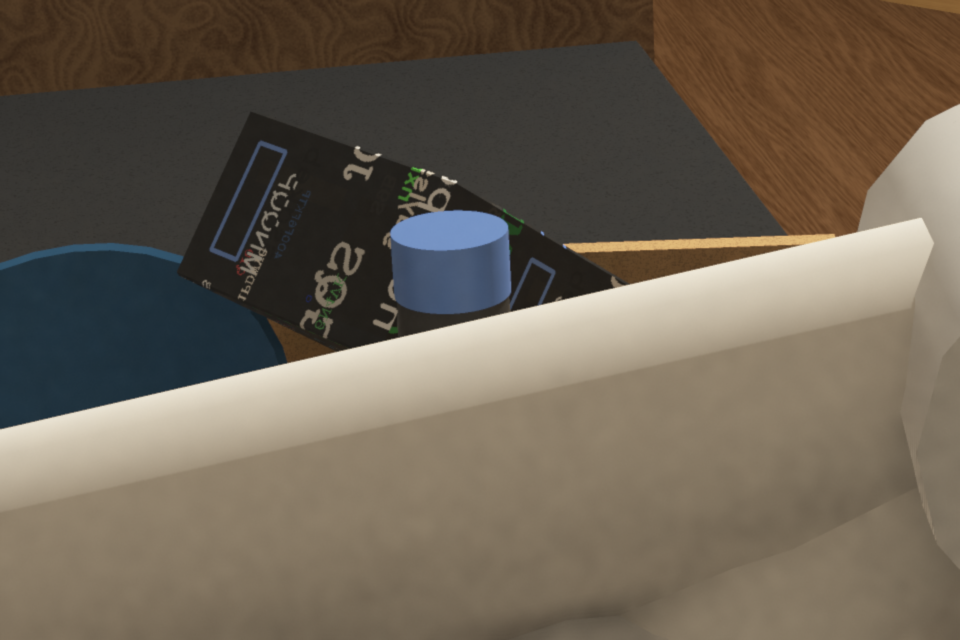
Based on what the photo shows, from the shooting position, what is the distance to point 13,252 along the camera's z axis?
135.4 cm

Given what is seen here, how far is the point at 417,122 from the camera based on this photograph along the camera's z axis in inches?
60.35

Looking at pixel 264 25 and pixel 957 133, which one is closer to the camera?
pixel 957 133

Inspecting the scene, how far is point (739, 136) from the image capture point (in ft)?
11.464

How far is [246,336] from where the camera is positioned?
0.852m

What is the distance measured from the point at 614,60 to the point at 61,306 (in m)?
0.804

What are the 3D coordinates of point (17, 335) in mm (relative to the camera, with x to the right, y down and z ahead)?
(-157, 5, 882)

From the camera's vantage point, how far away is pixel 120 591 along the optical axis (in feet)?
1.725

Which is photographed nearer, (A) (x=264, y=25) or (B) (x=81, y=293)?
(B) (x=81, y=293)

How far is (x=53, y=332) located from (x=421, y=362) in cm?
38.0

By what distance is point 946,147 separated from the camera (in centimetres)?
53.7

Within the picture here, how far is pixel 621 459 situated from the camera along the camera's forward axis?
50.7 cm

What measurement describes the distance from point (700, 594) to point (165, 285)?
0.386 m

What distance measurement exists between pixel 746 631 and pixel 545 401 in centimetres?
6.1

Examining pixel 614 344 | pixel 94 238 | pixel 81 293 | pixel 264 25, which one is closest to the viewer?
pixel 614 344

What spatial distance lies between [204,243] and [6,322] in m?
0.102

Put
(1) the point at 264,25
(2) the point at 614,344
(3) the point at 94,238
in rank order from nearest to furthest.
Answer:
(2) the point at 614,344
(3) the point at 94,238
(1) the point at 264,25

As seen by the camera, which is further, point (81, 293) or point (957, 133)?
point (81, 293)

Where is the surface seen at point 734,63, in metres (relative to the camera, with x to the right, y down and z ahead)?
(0.375, -0.378, 3.824)

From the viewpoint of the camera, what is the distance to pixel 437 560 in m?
0.516

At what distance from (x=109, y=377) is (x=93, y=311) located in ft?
0.077

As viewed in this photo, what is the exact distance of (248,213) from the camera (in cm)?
80.7

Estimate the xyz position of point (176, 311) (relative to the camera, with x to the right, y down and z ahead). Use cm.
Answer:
(-10.2, -0.3, 87.2)
